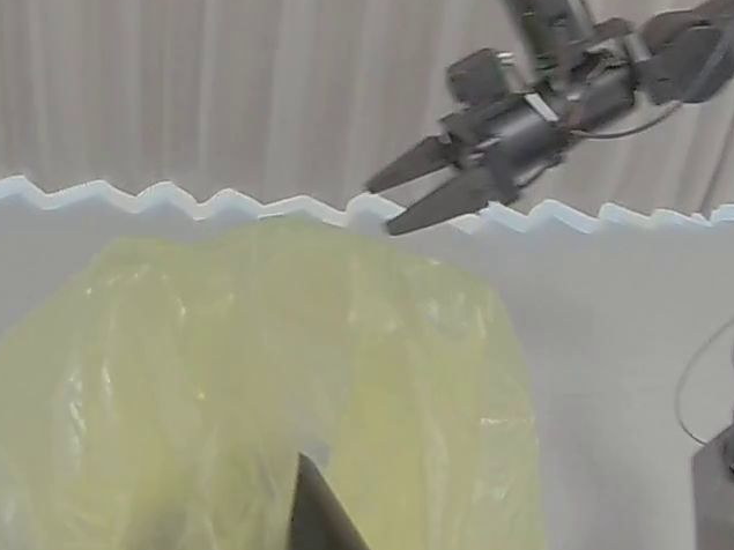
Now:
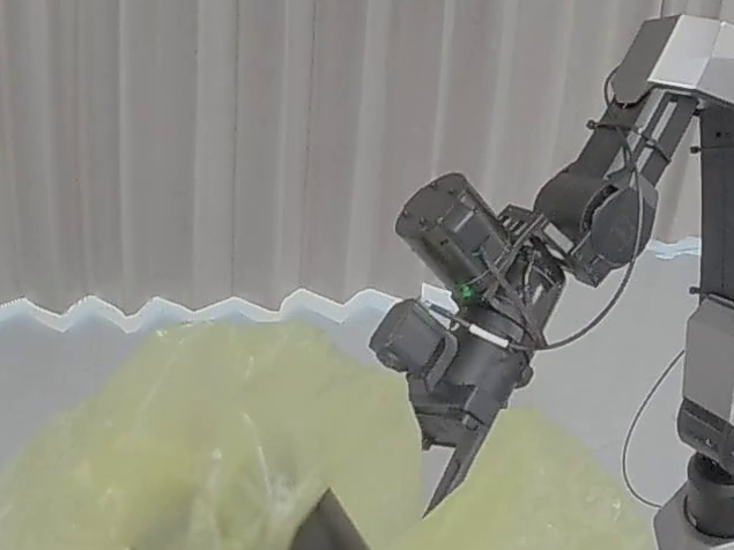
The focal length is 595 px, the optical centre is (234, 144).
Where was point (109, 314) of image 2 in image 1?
[181, 200]
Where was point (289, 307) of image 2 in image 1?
[354, 209]
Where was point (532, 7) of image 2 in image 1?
out of view
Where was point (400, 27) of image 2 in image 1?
out of view
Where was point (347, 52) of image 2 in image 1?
out of view
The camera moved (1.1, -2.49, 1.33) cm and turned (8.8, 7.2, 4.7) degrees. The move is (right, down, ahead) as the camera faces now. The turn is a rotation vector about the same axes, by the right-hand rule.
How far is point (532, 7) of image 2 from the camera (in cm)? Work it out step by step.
Same point in image 1: out of view, so can't triangulate
Depth ≈ 143.9 cm
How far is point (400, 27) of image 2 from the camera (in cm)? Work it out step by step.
Same point in image 1: out of view, so can't triangulate
Depth ≈ 141.5 cm
